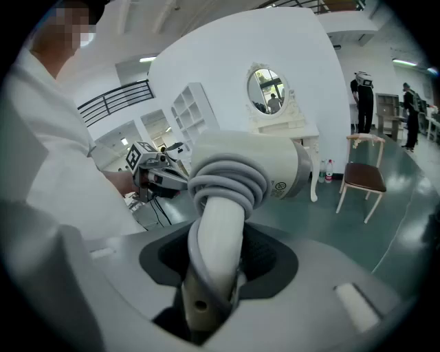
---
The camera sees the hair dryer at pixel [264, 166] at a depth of 3.7 inches.
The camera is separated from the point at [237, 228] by 2.8 inches.
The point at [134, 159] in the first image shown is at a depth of 9.1 inches.
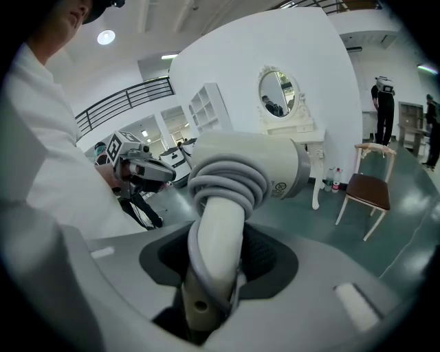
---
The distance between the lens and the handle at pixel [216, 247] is 2.5 inches.
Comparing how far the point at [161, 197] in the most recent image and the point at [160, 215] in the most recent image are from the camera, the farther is the point at [161, 197] in the most recent image.
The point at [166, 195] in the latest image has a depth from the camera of 109.9 inches.
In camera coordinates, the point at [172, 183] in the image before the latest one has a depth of 9.1 inches.
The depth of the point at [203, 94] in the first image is 63.5 inches.
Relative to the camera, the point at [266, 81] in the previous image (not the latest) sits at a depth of 37.6 inches.
